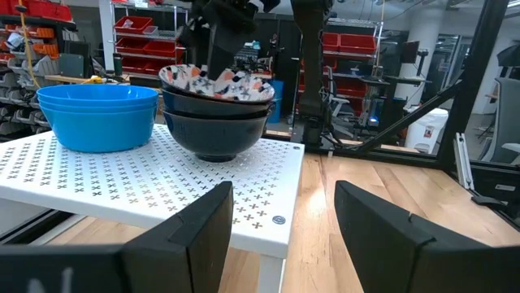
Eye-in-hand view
claw tip to the white floral-patterned mini bowl at (x=237, y=86) distance (centimetres): 22.7
claw tip to the blue mini bowl at (x=57, y=107) distance (centimetres): 26.0
